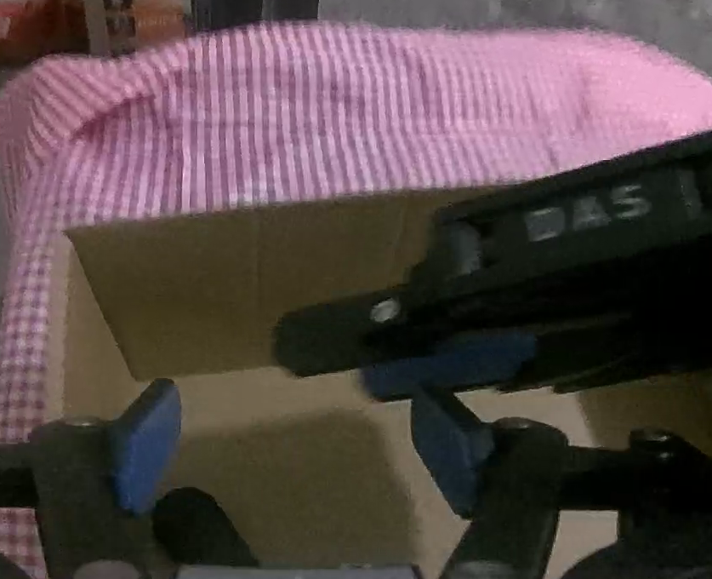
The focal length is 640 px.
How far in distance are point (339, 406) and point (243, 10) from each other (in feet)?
3.235

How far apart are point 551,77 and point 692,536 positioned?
0.444 m

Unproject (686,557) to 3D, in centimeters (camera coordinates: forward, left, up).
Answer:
(6.5, -4.0, -3.1)

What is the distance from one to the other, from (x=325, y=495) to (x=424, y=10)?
1.410m

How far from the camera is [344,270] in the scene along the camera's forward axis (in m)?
0.267

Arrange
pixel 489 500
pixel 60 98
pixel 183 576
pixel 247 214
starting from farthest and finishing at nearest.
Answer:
pixel 60 98 > pixel 247 214 > pixel 489 500 > pixel 183 576

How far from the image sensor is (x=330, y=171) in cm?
39.5

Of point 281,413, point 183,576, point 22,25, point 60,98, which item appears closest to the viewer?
point 183,576

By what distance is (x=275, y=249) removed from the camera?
0.817ft

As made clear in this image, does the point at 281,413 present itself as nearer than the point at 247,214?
No

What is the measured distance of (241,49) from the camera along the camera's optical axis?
40.6cm

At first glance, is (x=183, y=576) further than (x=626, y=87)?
No

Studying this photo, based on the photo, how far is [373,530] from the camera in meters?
0.267

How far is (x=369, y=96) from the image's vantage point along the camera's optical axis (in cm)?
41.9

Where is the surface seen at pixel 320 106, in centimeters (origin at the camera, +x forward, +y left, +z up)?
(41.2, 2.2, 11.8)

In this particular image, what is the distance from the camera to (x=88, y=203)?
346 mm

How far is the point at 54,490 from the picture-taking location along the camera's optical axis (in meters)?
0.081

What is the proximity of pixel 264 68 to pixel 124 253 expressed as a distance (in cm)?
22.3

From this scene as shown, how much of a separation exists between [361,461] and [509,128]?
0.257 metres

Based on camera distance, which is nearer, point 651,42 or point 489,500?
point 489,500

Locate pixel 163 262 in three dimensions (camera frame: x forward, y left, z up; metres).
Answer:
(0.238, 0.072, 0.010)

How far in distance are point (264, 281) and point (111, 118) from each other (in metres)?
0.207

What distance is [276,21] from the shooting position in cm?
113.2
